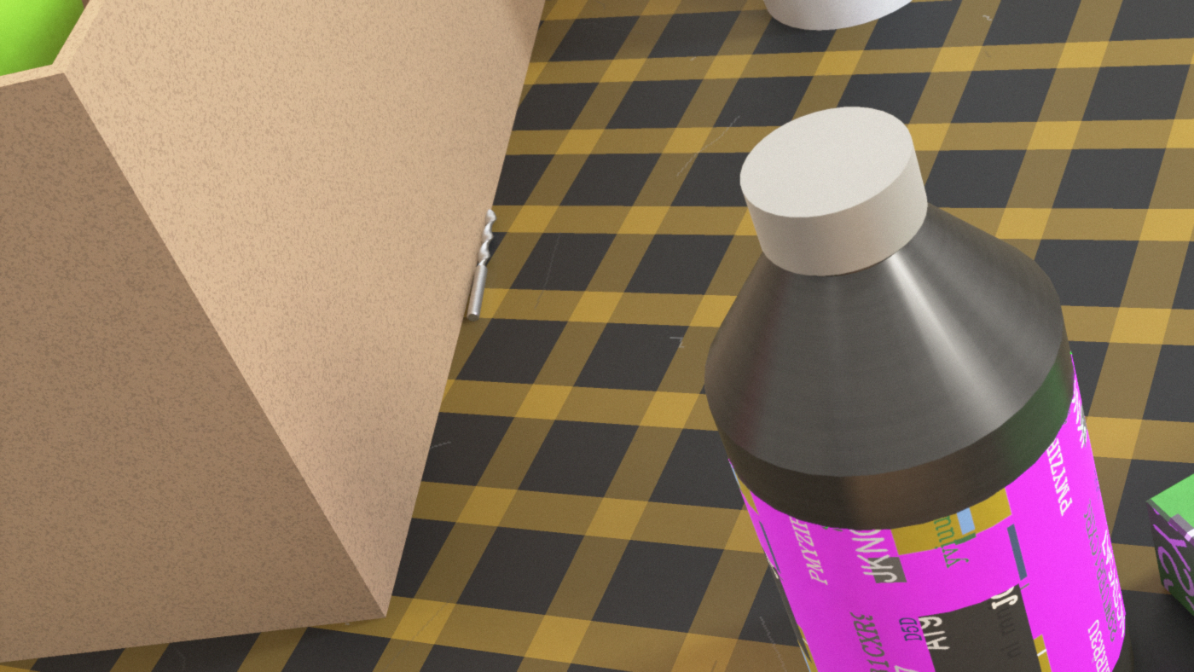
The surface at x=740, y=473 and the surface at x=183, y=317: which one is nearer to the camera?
surface at x=740, y=473
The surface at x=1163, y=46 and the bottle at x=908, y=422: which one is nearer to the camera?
bottle at x=908, y=422
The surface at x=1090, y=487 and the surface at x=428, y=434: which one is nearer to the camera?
surface at x=1090, y=487
